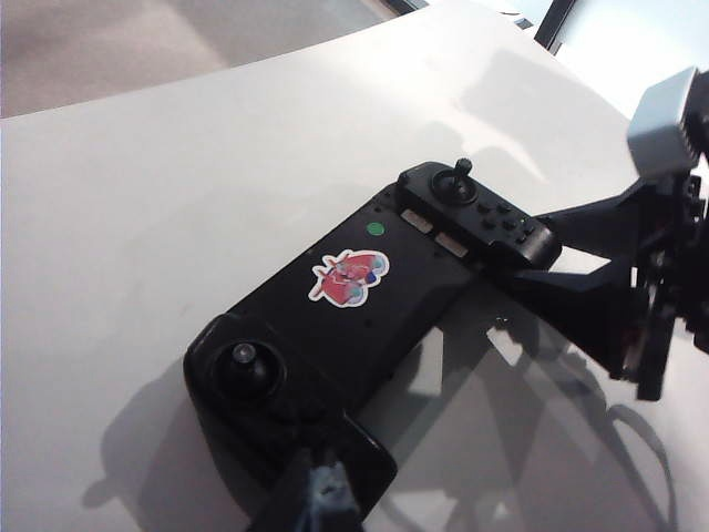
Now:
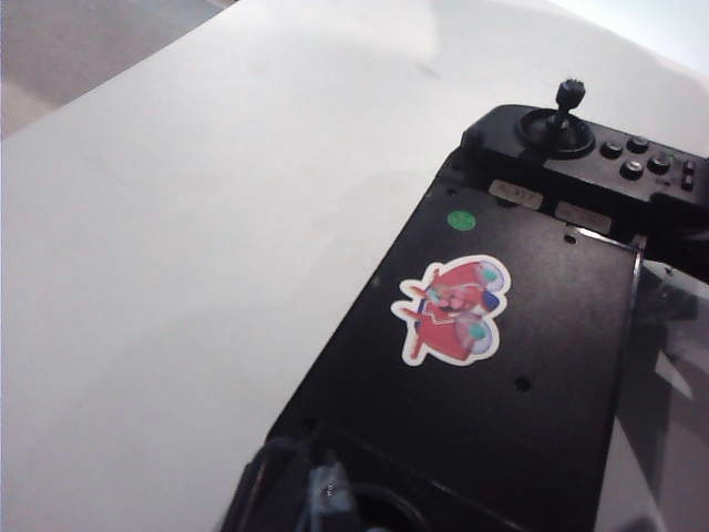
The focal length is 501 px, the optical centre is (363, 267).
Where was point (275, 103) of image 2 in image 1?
[347, 104]
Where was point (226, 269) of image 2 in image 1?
[278, 178]
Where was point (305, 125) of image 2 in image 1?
[358, 121]
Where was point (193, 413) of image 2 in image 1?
[235, 230]
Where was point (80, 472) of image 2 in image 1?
[181, 231]
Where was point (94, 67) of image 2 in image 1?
[277, 53]
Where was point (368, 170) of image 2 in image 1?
[382, 155]
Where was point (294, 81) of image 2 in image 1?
[365, 95]
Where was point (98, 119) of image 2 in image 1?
[247, 86]
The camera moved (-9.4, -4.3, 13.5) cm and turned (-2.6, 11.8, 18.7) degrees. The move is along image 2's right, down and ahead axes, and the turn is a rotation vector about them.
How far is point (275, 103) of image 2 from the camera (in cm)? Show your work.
Same point in image 1: (347, 104)
Lens distortion: small
Corrected for the turn = (347, 104) rotated by (2.6, -11.8, -18.7) degrees = (183, 104)
Disparity in x = 183 − 275 = -92 px
Pixels from centre = 183 − 363 = -180 px
Depth = (focal length × move right − pixels from centre × move ahead) / disparity = (501 × (-9.4) − (-180) × 13.5) / (-92) = (-4709.4 − (-2430)) / (-92) = -2279.4 / (-92) = 24.8 cm
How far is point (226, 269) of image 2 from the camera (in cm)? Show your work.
Same point in image 1: (278, 178)
Lens distortion: small
Corrected for the turn = (278, 178) rotated by (2.6, -11.8, -18.7) degrees = (137, 200)
Disparity in x = 137 − 226 = -89 px
Pixels from centre = 137 − 363 = -226 px
Depth = (focal length × move right − pixels from centre × move ahead) / disparity = (501 × (-9.4) − (-226) × 13.5) / (-89) = (-4709.4 − (-3051)) / (-89) = -1658.4 / (-89) = 18.6 cm
